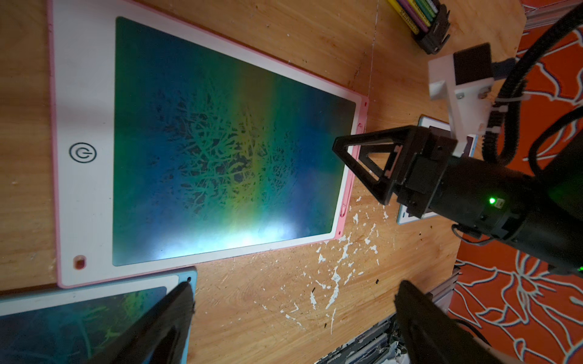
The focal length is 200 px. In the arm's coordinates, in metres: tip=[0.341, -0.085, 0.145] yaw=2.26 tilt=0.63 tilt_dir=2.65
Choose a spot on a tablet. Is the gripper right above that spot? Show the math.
Tablet: at (221, 141)
Going straight down, the gripper lands at: (221, 206)
Error right in the picture ≈ 0.004 m
Error up in the picture ≈ 0.058 m
Picture right, in the arm's axes = (cos(yaw), sin(yaw)) = (cos(2.26), sin(2.26)) = (-0.636, 0.772)
Picture up, in the arm's axes = (-sin(yaw), cos(yaw)) = (-0.772, -0.636)
Move = error right × picture right + error up × picture up = 0.004 × (-0.636, 0.772) + 0.058 × (-0.772, -0.636) = (-0.047, -0.034) m
Target = tip + move = (0.341, -0.085) + (-0.047, -0.034) = (0.294, -0.119) m
Length of the move = √((-0.047)² + (-0.034)²) = 0.058 m
Lined up (within 0.02 m)? 0.058 ≥ 0.02, so no
